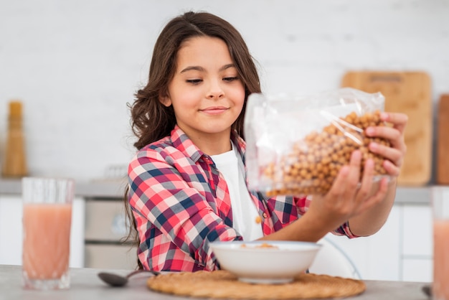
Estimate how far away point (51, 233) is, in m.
0.931
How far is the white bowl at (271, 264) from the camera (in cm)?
91.9
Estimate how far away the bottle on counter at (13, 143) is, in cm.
312.1
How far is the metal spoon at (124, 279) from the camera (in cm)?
94.8
